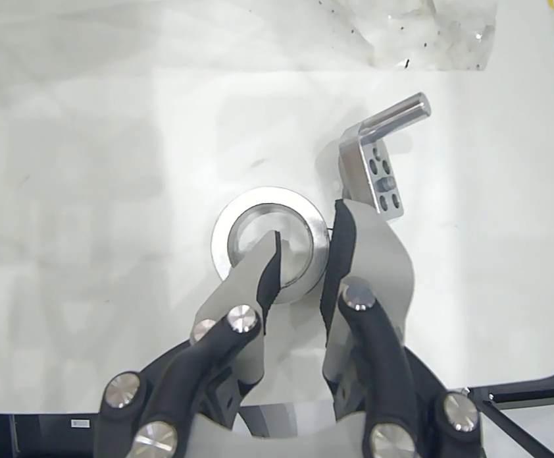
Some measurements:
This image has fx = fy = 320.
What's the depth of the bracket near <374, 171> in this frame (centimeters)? The bracket near <374, 171> is at a depth of 13 centimeters.
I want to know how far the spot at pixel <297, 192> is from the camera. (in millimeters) Along the camera's viewing axis, the spot at pixel <297, 192> is 145 millimeters out.
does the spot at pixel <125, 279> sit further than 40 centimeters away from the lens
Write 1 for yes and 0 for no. 0
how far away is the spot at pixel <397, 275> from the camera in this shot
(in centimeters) In camera coordinates, the spot at pixel <397, 275> has a depth of 9 centimeters.
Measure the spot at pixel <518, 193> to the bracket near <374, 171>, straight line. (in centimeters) distance from the spot at pixel <518, 193> to the bracket near <374, 171> is roughly 8 centimeters
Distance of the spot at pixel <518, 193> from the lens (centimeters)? The spot at pixel <518, 193> has a depth from the camera of 14 centimeters.
